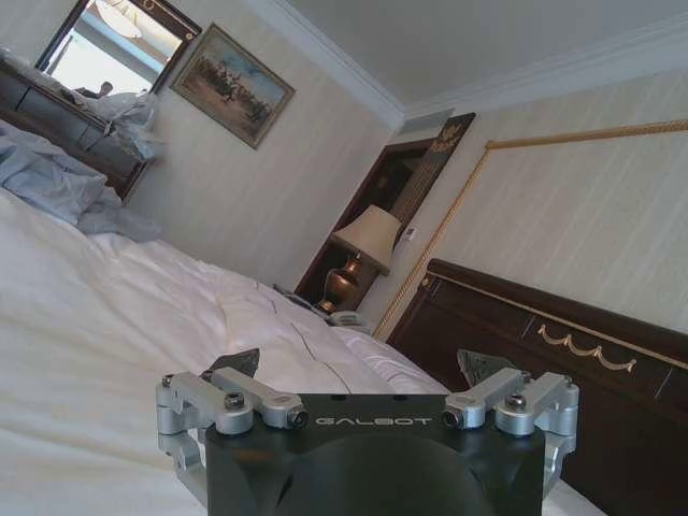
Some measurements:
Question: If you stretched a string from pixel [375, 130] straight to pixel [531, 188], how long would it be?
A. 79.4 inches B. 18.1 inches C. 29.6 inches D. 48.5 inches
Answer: A.

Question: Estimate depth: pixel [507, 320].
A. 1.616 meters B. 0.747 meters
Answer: A.

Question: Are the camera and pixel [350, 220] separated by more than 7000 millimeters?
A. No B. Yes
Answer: A.

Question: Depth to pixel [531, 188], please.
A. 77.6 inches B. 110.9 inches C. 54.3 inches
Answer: A.

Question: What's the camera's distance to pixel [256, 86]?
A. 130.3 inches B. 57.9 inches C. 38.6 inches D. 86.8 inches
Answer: A.

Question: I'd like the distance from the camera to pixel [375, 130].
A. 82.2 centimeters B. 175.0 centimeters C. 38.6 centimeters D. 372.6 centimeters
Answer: D.

